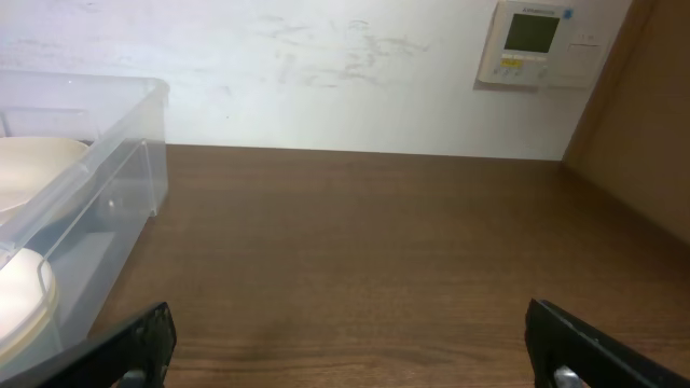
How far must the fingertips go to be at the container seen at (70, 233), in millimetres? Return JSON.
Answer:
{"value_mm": 221}
